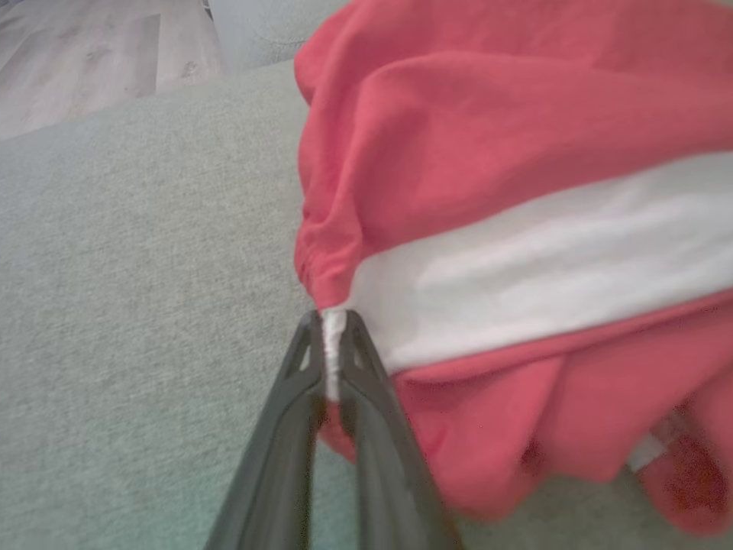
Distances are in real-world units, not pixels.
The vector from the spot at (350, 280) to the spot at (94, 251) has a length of 13 centimetres.
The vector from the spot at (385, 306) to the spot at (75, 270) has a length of 14 centimetres.
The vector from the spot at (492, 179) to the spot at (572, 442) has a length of 6 centimetres.
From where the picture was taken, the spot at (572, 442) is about 8 centimetres away.
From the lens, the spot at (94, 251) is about 15 centimetres away.
